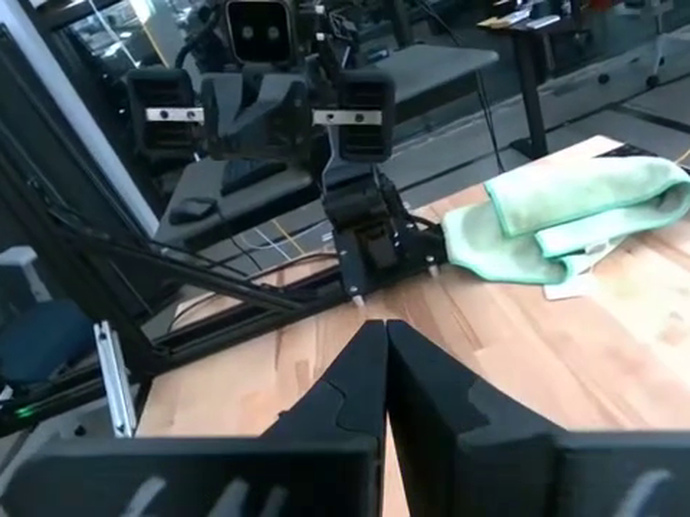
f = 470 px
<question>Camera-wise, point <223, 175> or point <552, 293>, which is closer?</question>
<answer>Point <552, 293></answer>
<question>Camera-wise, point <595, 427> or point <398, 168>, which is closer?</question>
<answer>Point <595, 427></answer>
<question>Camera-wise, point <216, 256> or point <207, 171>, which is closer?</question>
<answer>Point <216, 256></answer>
